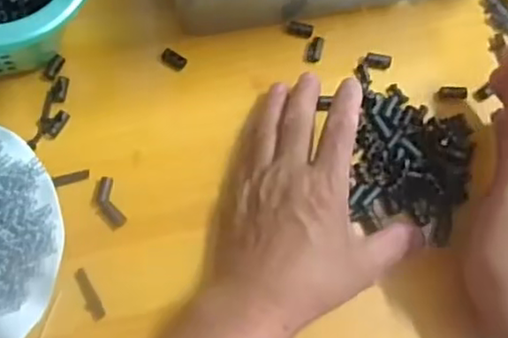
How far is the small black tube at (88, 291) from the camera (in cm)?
42.8
